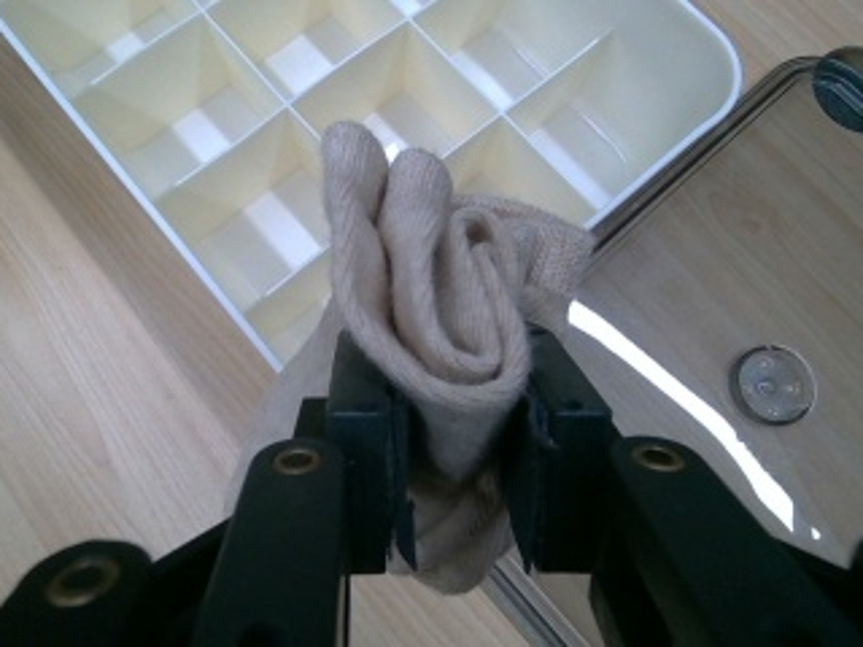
[INFO] object width the small round disc: 3.6 centimetres
[INFO] the lid depth (from camera): 26.5 centimetres
